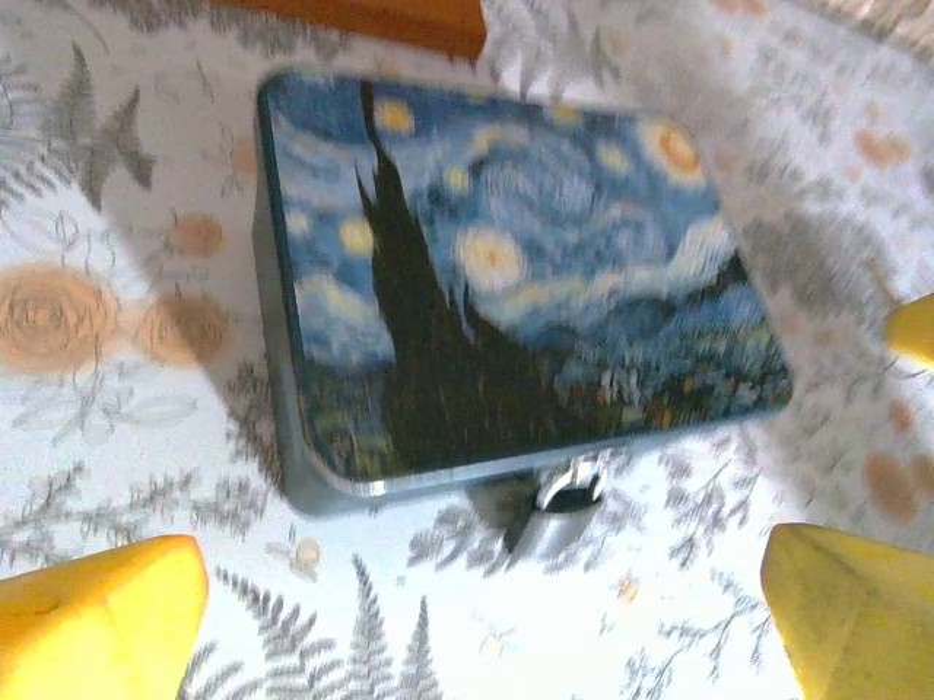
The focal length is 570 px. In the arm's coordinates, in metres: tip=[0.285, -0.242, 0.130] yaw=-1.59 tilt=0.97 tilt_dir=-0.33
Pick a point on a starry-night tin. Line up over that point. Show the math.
Starry-night tin: at (507, 290)
Spot straight below the gripper: (342, 592)
Offset right in the picture: about 0.026 m
Offset up in the picture: about 0.080 m
Picture right, in the arm's axes = (cos(yaw), sin(yaw)) = (cos(-1.59), sin(-1.59)) = (-0.019, -1.000)
Picture up, in the arm's axes = (-sin(yaw), cos(yaw)) = (1.000, -0.019)
Move = offset right * picture right + offset up * picture up = 0.026 * (-0.019, -1.000) + 0.080 * (1.000, -0.019) = (0.080, -0.028) m
Goal = tip + move = (0.285, -0.242) + (0.080, -0.028) = (0.365, -0.270) m
Distance to move = sqrt(0.080^2 + (-0.028)^2) = 0.085 m
Already lined up (within 0.02 m)? 0.085 >= 0.02, so no
